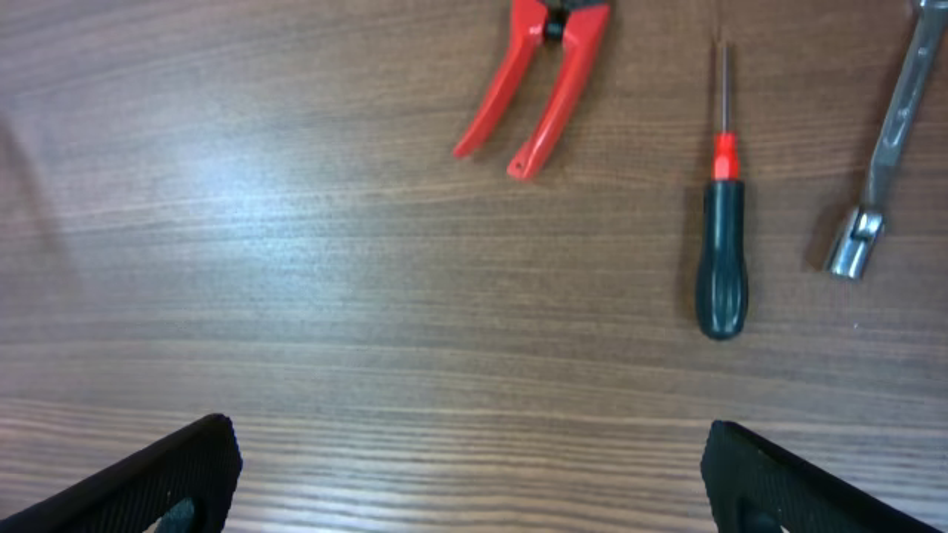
(1) what's the in-plane offset to the pliers from the tool tip's line
Answer in millimeters. Just the number. Use signs: + is right and up.
Solution: 50, 83
(2) The red-and-black screwdriver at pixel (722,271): still ahead of the fingertips after they advance 300 millimeters in the direction they face? Reply YES or NO.
Solution: NO
(3) from the fingertips, is the silver wrench under 130 millimeters away
Reply YES or NO.
Solution: NO
(4) how far sideways is the red-and-black screwdriver from the tool tip
Answer in millimeters. Just the number. Count right as positive.
Solution: 118
(5) Would moving the gripper 100 millimeters in its pointing direction leave it still before the pliers? Reply YES or NO.
Solution: YES
